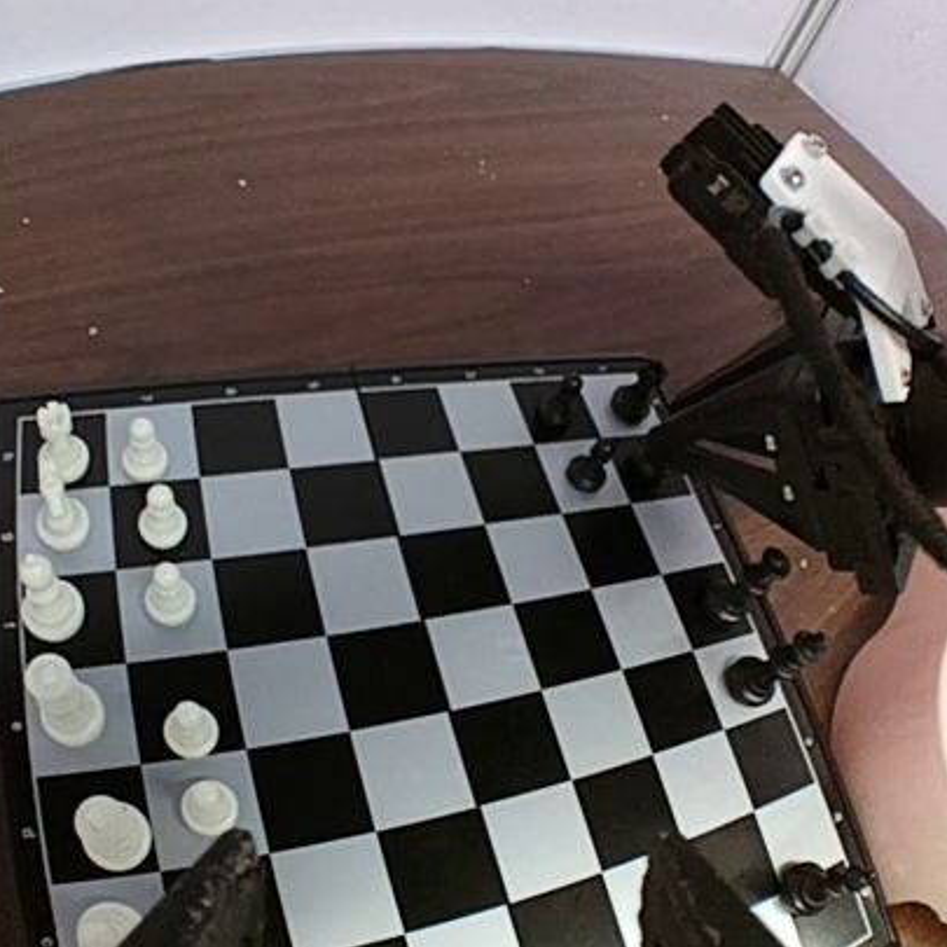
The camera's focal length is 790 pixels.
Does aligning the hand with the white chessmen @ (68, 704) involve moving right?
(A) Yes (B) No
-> B
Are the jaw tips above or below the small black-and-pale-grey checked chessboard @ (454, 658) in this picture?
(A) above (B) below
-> B
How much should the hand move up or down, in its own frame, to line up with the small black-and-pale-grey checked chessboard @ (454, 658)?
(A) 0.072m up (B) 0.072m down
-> B
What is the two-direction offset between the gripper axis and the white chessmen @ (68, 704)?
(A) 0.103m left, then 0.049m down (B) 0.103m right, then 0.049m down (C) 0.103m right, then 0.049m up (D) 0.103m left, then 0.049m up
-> A
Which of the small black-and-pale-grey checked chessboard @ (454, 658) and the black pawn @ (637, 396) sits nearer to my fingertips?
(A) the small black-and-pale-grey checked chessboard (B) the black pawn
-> A
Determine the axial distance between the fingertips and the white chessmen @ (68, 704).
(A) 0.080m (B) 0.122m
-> A
